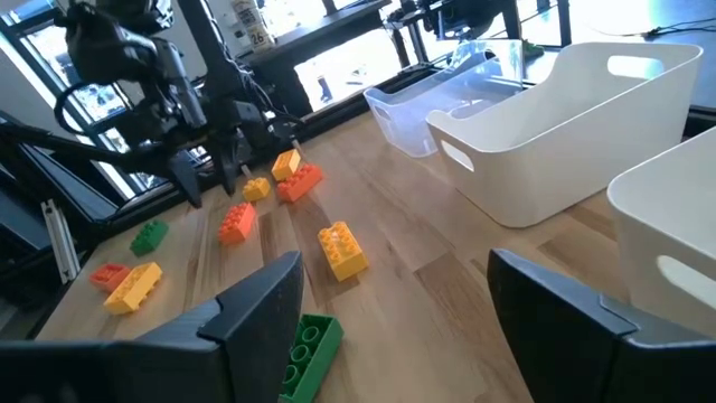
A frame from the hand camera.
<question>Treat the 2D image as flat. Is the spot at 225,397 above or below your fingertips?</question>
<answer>Below</answer>
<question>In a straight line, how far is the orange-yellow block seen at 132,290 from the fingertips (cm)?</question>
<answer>44.2</answer>
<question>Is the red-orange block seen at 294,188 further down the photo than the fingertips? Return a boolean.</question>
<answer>False</answer>
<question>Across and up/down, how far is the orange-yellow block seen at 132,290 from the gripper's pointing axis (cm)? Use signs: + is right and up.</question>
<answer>[-29.0, -19.5]</answer>
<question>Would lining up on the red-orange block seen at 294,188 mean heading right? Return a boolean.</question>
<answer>False</answer>
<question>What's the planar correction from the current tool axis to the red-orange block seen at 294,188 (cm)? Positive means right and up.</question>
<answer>[-11.2, -11.0]</answer>
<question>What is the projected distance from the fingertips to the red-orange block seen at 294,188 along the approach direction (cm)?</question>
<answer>39.9</answer>
